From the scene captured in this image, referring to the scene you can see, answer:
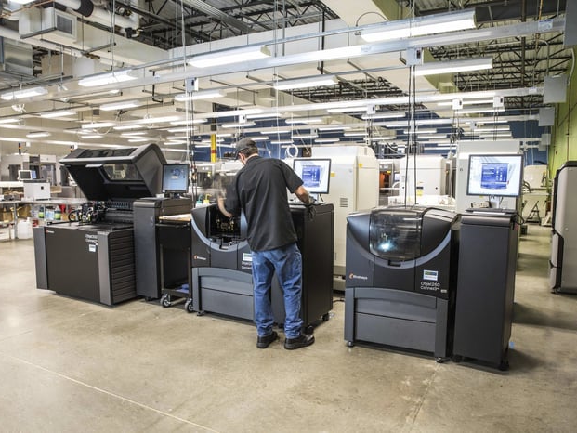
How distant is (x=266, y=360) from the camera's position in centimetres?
301

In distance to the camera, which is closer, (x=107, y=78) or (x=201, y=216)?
(x=201, y=216)

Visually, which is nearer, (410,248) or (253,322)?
(410,248)

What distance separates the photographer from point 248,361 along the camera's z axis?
299 cm

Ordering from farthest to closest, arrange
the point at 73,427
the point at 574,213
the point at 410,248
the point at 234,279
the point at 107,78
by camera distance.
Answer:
1. the point at 107,78
2. the point at 574,213
3. the point at 234,279
4. the point at 410,248
5. the point at 73,427

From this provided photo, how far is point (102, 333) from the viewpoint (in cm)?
353

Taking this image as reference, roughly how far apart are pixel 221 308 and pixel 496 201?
3.20m

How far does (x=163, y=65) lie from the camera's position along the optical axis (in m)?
6.66

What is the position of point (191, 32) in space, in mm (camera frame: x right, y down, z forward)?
(-2042, -3894, 8832)

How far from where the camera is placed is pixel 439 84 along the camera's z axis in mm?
9151

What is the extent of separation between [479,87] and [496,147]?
9.65 m

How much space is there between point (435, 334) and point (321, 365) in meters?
0.84

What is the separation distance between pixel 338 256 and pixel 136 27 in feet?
15.2

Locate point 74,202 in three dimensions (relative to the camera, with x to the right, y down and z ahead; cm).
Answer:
(-414, -28, 808)

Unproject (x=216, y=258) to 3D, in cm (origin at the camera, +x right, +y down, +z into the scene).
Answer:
(-64, 38, 376)

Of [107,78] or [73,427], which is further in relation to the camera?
[107,78]

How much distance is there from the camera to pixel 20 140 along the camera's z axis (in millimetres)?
13087

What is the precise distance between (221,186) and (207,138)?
11686 mm

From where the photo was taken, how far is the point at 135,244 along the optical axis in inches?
172

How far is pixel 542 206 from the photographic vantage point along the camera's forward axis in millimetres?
11996

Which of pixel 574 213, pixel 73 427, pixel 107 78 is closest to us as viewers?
pixel 73 427

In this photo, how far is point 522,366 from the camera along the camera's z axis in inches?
117

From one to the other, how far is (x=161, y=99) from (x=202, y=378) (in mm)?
9604
